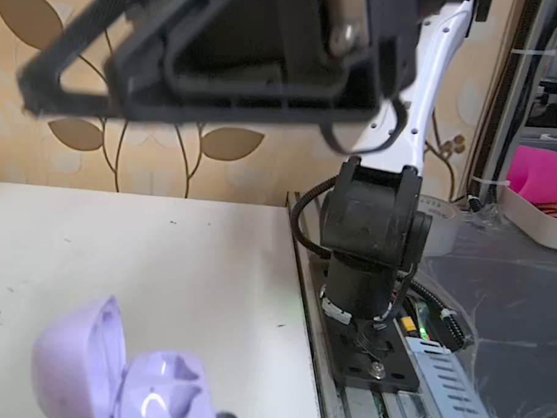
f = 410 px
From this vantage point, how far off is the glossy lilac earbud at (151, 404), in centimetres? ~7.7 cm
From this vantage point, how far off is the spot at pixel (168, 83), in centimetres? ~9.4 cm
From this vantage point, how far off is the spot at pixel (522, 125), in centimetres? ~72.4 cm
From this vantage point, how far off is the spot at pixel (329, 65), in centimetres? ~12.4 cm
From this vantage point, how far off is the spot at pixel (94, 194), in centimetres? ~65.4 cm
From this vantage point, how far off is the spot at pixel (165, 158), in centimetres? ~73.1 cm
